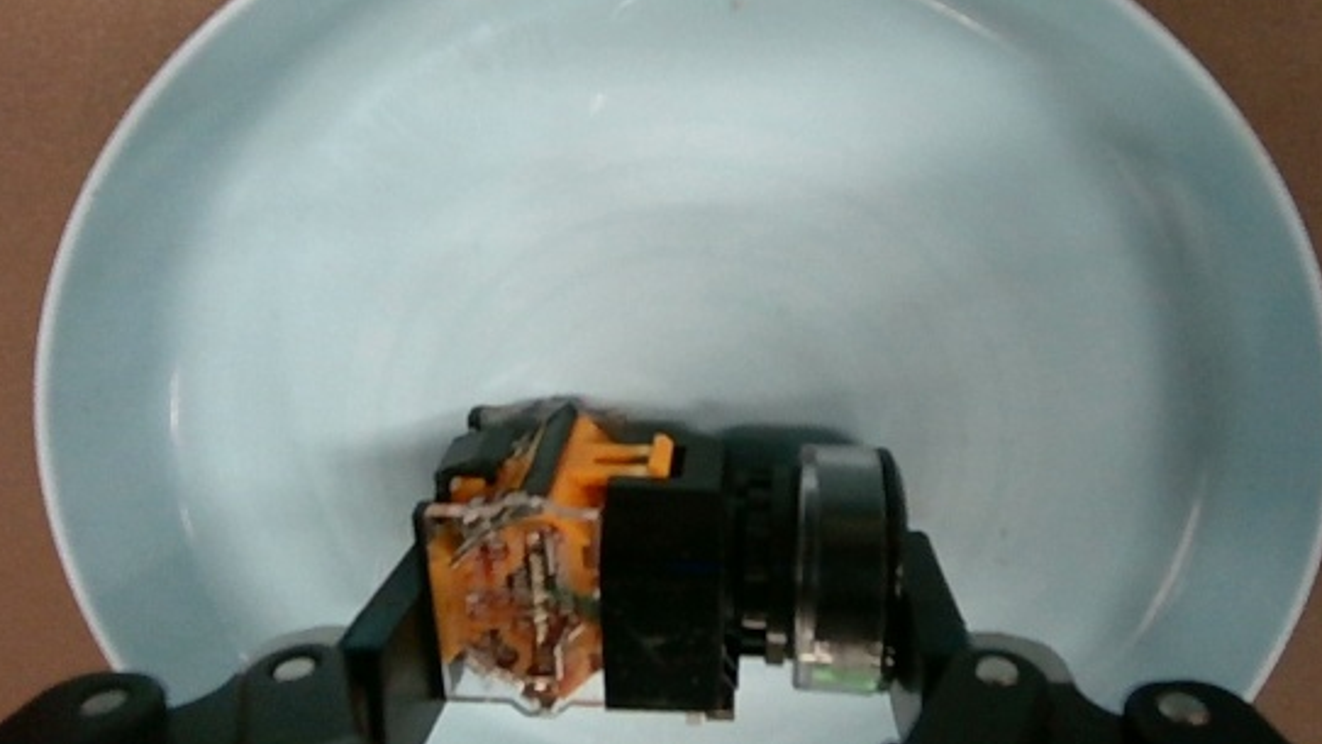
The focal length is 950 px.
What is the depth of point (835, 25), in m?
0.129
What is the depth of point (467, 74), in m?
0.132
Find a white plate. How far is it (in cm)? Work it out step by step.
Position in the image: (706, 135)
Edges: (58, 266), (1319, 279)
Size in pixels = √((1319 - 58)² + (279 - 266)²) = 1261 px
Actual size ≈ 17.0 cm
Depth = focal length · actual size / size in pixels = 950 · 17.0 / 1261 = 12.8 cm
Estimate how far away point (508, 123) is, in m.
0.136
